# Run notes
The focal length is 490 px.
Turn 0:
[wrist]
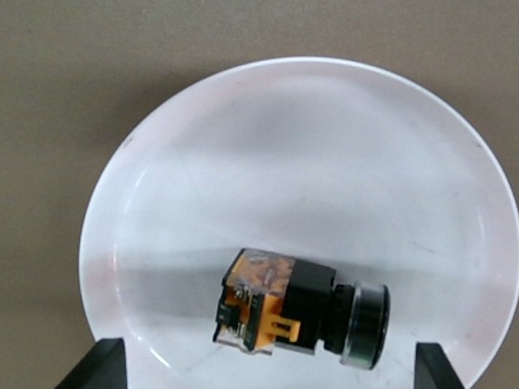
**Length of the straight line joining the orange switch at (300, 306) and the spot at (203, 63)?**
4.1 in

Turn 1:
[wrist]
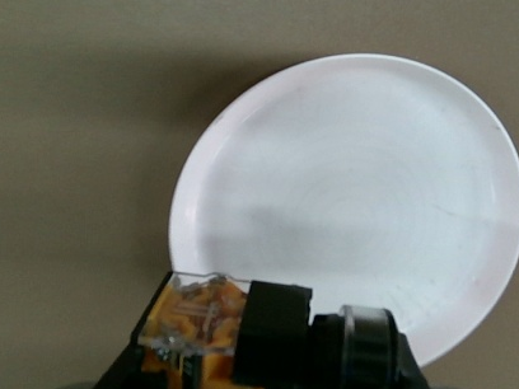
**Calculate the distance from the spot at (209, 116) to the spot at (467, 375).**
8.9 in

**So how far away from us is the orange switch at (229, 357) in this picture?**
4.7 in

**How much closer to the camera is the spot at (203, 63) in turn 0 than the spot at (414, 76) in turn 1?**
1.2 in

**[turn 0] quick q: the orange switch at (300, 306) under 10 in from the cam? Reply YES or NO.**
YES

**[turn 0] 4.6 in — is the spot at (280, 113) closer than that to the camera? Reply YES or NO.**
NO

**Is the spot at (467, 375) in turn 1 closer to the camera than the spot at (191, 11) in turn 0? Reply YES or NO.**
NO

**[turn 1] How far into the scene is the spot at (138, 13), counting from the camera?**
9.0 in

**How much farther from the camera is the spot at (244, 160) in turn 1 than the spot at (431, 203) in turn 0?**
1.6 in

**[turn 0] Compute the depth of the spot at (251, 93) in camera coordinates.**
7.8 in

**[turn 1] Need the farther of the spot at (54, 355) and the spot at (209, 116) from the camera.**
the spot at (54, 355)

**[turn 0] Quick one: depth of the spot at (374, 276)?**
8.8 in

